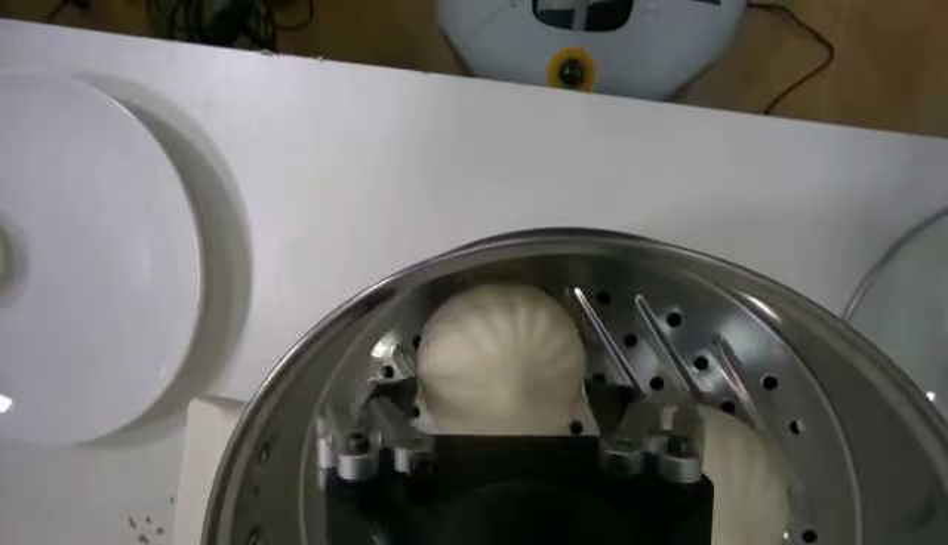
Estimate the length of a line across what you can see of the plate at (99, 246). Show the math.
Physical size ≈ 29.1 cm
Edge pixels: (100, 92), (100, 436)
Size in the image = 436 - 92 = 344 px
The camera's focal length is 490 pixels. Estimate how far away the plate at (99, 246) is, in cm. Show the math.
Distance from the camera = focal length * physical size / size in the image = 490 * 29.1 / 344 = 41.5 cm
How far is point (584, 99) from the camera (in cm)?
37.3
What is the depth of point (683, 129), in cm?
36.6
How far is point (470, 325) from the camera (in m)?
0.23
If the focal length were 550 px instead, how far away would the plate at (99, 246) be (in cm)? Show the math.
Distance from the camera = focal length * physical size / size in the image = 550 * 29.1 / 344 = 46.5 cm
